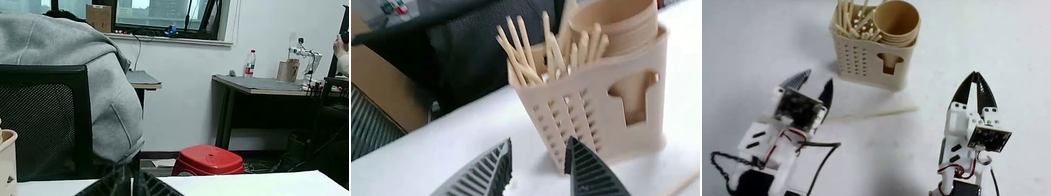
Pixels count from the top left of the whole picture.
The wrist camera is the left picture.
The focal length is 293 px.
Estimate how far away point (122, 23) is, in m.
1.567
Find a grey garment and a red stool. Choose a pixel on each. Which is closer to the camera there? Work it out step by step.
Grey garment: at (51, 60), depth: about 57.7 cm
Red stool: at (210, 159), depth: about 105.8 cm
Depths: 57.7 < 105.8
Closer: grey garment
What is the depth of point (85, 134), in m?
0.535
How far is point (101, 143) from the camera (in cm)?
59.9
